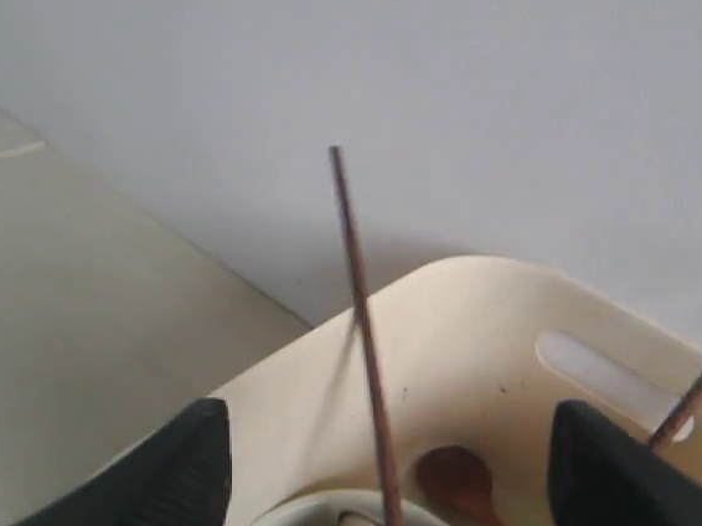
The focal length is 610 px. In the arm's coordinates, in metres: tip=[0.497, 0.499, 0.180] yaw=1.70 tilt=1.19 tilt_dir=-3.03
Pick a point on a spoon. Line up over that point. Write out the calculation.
Spoon: at (455, 476)
Where the gripper would land: below the image
Gap right in the image ≈ 0.055 m
Gap up in the image ≈ 0.116 m
Image right, in the arm's axes = (cos(yaw), sin(yaw)) = (cos(1.70), sin(1.70)) = (-0.129, 0.992)
Image up, in the arm's axes = (-sin(yaw), cos(yaw)) = (-0.992, -0.129)
Move = gap right * image right + gap up * image up = 0.055 * (-0.129, 0.992) + 0.116 * (-0.992, -0.129) = (-0.122, 0.040) m
Target = tip + move = (0.497, 0.499) + (-0.122, 0.040) = (0.375, 0.539) m
Length of the move = sqrt((-0.122)^2 + 0.040^2) = 0.128 m
Lined up to begin with (within 0.02 m)? 0.128 >= 0.02, so no
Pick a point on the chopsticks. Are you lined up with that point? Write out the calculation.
Chopsticks: at (367, 360)
Where the gripper would land: below the image
Gap right in the image ≈ 0.000 m
Gap up in the image ≈ 0.114 m
Image right, in the arm's axes = (cos(yaw), sin(yaw)) = (cos(1.70), sin(1.70)) = (-0.129, 0.992)
Image up, in the arm's axes = (-sin(yaw), cos(yaw)) = (-0.992, -0.129)
Move = gap right * image right + gap up * image up = 0.000 * (-0.129, 0.992) + 0.114 * (-0.992, -0.129) = (-0.113, -0.015) m
Target = tip + move = (0.497, 0.499) + (-0.113, -0.015) = (0.384, 0.484) m
Length of the move = sqrt((-0.113)^2 + (-0.015)^2) = 0.114 m
Lined up (within 0.02 m)? 0.114 >= 0.02, so no
